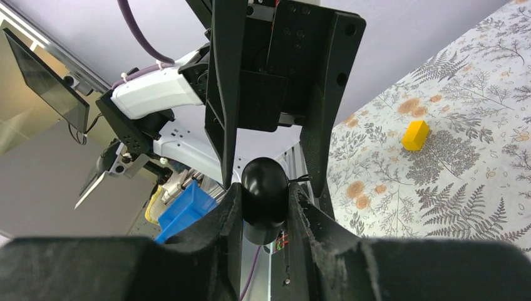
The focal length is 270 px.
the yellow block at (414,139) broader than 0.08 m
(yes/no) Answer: No.
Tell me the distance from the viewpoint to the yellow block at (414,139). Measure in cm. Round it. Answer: Roughly 47 cm.
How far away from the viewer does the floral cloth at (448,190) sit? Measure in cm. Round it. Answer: Roughly 39 cm.
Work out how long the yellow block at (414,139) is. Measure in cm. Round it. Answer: Roughly 6 cm.
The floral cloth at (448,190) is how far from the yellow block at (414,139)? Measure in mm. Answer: Roughly 112 mm.
